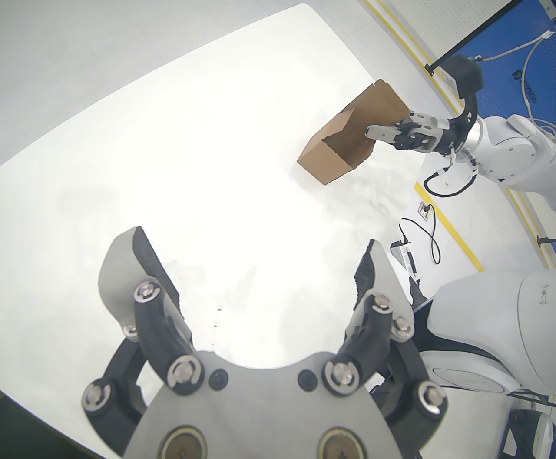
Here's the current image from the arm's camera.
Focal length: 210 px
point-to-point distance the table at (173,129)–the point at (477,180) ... 119.1 inches
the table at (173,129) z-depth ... 12.9 inches
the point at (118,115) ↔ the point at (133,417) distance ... 14.7 inches
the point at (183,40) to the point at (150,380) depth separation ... 32.1 inches
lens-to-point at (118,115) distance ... 11.6 inches
